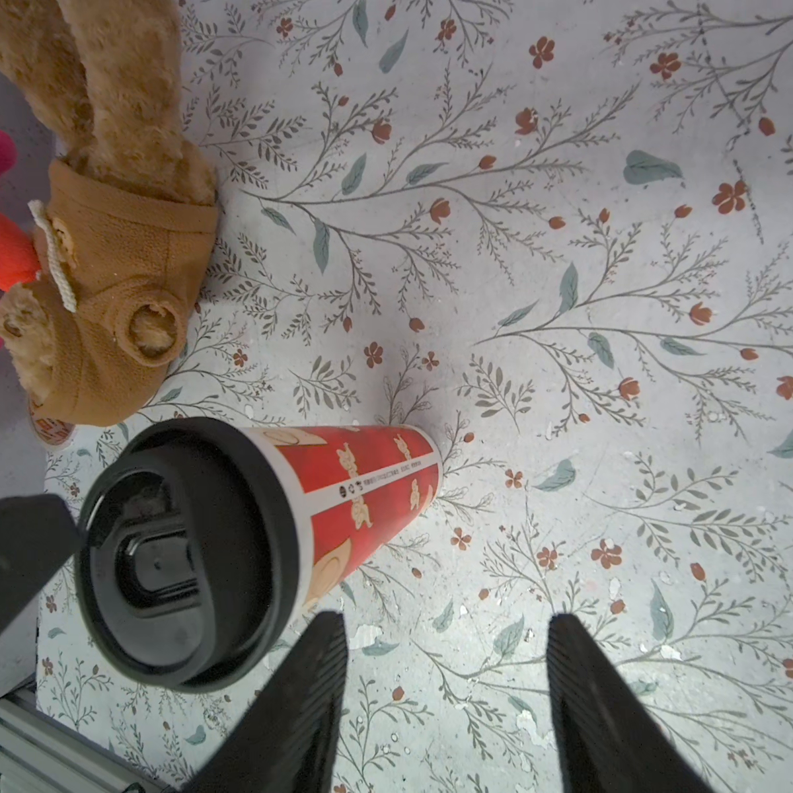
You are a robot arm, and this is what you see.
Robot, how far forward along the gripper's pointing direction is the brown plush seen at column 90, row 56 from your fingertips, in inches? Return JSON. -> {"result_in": 10.3}
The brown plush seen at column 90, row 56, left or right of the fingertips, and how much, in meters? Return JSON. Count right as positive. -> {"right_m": -0.220}
